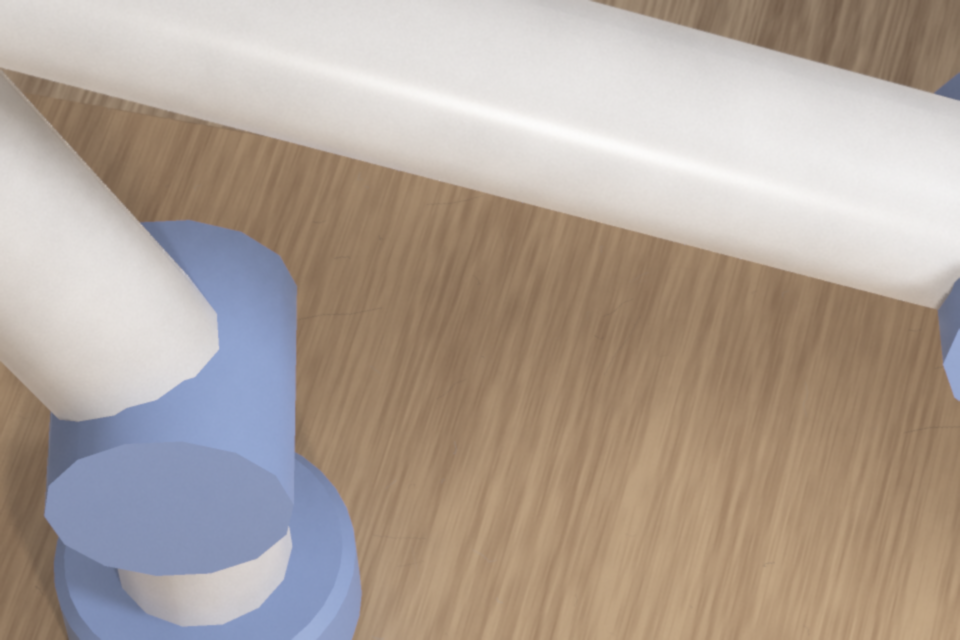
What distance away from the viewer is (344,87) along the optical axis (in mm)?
1056

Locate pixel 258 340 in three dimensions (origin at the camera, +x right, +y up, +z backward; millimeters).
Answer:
(-69, -6, -1231)

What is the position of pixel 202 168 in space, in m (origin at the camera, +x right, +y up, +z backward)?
(-0.102, 0.056, -1.460)

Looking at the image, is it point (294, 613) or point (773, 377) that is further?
point (773, 377)

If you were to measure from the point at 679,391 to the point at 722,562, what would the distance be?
0.237ft

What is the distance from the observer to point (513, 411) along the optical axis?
1390 millimetres

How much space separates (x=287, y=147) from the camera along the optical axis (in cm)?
146.4

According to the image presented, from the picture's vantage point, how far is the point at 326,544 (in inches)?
51.99

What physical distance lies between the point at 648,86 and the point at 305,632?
302 mm

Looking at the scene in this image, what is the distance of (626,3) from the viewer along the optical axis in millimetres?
2609

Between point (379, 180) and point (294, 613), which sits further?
point (379, 180)

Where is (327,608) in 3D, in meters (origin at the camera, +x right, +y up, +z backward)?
(-0.050, -0.095, -1.307)

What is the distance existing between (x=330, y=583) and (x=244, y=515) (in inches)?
3.61

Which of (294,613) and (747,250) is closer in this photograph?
(747,250)

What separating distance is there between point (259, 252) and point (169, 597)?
124 mm

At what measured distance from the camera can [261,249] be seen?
125.1cm

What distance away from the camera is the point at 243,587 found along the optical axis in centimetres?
129.4

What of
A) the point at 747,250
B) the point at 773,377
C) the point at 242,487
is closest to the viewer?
the point at 747,250

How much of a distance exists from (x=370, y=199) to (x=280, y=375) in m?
0.224

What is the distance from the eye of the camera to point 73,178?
115.4 cm

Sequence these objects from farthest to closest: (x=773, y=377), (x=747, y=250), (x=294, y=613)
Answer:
1. (x=773, y=377)
2. (x=294, y=613)
3. (x=747, y=250)

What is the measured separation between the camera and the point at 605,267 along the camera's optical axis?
1.425 meters

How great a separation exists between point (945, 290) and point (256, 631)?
1.003ft
